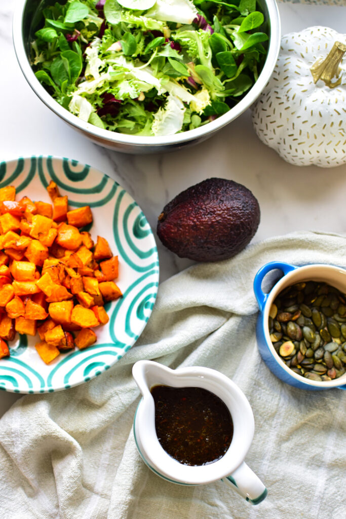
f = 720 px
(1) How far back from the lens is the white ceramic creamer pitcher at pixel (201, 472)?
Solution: ~63.7cm
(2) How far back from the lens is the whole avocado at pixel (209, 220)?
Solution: ~68.3cm
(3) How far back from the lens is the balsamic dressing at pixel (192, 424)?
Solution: ~66.6cm
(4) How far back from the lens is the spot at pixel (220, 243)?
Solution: ~68.8cm
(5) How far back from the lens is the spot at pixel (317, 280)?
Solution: ~71.2cm
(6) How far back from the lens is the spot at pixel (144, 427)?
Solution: ~64.0cm
